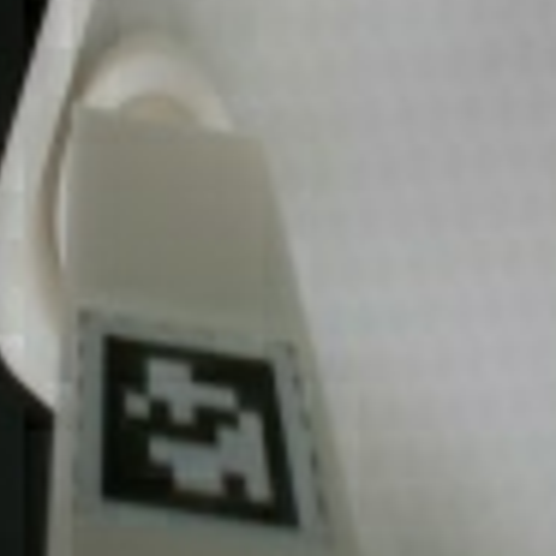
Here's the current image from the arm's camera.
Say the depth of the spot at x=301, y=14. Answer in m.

It's roughly 0.193 m from the lens.

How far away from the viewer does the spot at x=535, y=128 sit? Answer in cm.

It's about 20.3 cm away.

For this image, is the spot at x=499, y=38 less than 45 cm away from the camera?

Yes

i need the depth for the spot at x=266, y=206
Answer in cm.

Roughly 13.2 cm from the viewpoint.

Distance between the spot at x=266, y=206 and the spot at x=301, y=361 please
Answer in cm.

They're about 2.5 cm apart.

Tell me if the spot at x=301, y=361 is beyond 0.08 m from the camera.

Yes

